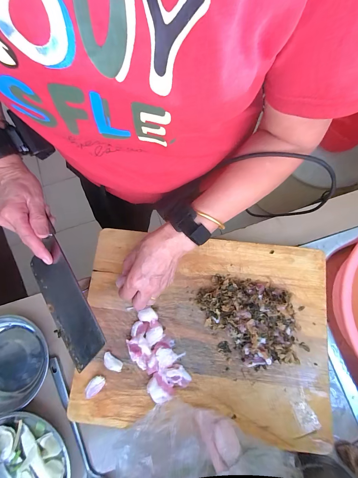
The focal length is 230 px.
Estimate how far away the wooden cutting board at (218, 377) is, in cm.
36.5
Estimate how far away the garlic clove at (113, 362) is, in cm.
36.0
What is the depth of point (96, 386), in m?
0.348
